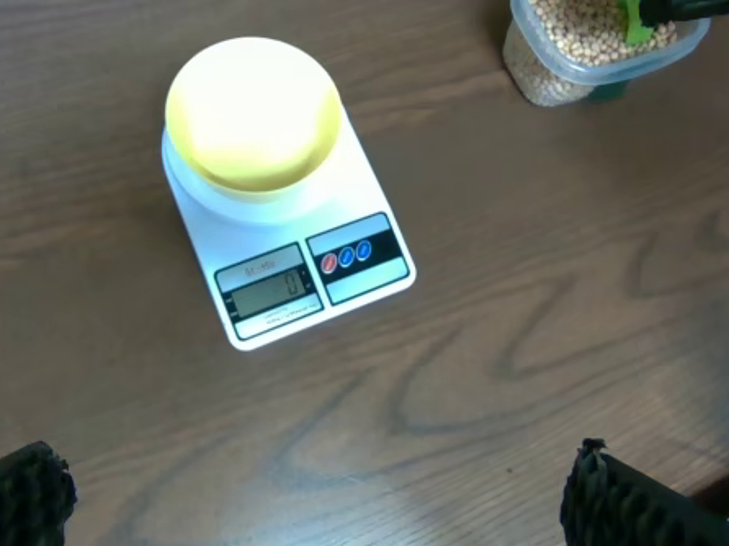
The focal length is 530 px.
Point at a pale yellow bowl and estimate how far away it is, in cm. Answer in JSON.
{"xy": [255, 98], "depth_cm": 39.5}
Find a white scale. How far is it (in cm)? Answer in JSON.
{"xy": [303, 255], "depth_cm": 40.1}
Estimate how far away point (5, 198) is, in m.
0.41
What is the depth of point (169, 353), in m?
0.39
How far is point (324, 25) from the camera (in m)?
0.48
